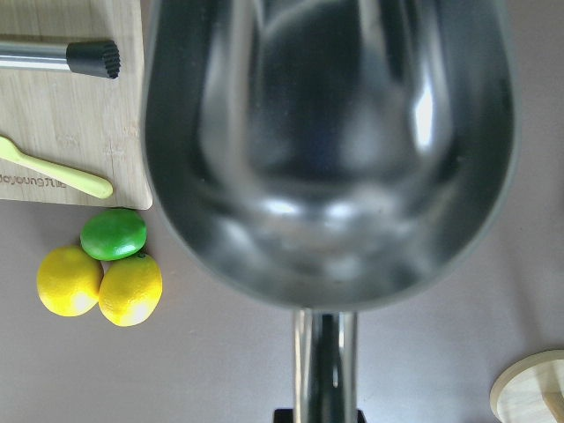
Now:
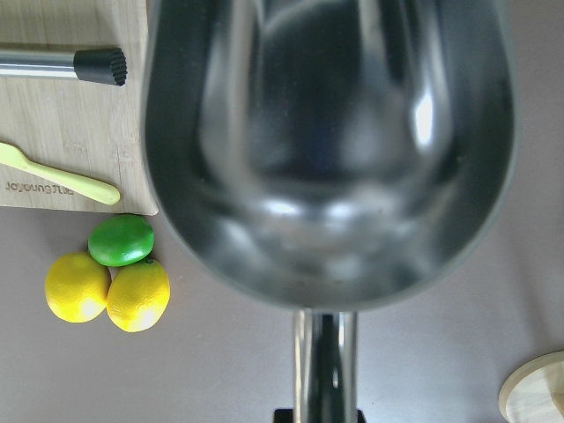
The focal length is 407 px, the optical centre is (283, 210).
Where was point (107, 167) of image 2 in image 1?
[99, 161]
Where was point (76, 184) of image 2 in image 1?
[69, 177]
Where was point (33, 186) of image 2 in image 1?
[25, 179]
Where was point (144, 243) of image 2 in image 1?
[137, 237]
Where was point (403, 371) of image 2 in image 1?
[395, 369]
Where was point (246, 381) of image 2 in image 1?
[238, 376]
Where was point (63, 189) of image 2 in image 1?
[55, 182]
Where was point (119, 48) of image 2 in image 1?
[112, 41]
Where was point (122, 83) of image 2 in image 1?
[115, 76]
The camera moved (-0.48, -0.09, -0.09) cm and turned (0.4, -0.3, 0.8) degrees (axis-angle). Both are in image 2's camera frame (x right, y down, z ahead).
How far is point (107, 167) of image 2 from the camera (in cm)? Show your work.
Match in image 1: (99, 161)
Lens distortion: small
Without the rotation = (99, 161) rotated by (-0.4, 0.3, -0.8) degrees = (101, 167)
Disparity in x = 101 - 107 = -6 px, too small to triangulate
Depth ≈ 40.9 cm
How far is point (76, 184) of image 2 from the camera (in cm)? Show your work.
Match in image 1: (69, 177)
Lens distortion: small
Without the rotation = (69, 177) rotated by (-0.4, 0.3, -0.8) degrees = (71, 183)
Disparity in x = 71 - 76 = -5 px, too small to triangulate
Depth ≈ 40.8 cm
